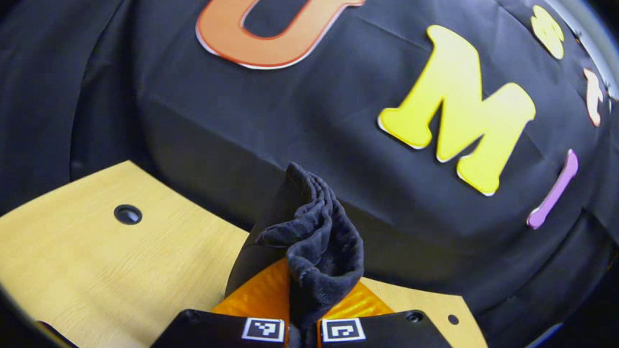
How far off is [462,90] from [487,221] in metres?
0.351

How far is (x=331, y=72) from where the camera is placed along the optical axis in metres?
0.361

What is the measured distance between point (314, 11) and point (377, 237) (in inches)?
20.78

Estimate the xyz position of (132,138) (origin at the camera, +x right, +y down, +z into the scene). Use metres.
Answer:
(-0.410, -0.088, 0.415)

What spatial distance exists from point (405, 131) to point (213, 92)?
1.179 ft

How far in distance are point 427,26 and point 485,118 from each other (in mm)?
242

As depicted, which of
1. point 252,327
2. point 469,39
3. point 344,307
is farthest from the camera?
point 469,39

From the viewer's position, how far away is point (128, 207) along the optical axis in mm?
324

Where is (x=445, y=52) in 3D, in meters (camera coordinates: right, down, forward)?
(0.264, -0.264, 0.331)

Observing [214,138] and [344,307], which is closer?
[344,307]

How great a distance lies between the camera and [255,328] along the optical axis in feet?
0.210

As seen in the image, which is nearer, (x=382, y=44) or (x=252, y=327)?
(x=252, y=327)

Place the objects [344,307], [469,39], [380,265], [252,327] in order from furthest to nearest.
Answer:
[380,265], [469,39], [344,307], [252,327]

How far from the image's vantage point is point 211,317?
0.067 m

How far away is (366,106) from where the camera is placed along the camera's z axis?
37.4cm

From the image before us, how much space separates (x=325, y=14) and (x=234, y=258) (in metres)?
0.532

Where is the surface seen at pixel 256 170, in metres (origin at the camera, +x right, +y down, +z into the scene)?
(-0.098, -0.008, 0.416)

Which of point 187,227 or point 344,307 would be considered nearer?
point 344,307

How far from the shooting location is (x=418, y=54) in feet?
1.118

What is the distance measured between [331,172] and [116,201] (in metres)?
0.418

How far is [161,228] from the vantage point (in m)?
0.340

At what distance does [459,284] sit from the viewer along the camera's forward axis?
52.7 cm

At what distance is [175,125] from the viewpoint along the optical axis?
39.5 cm
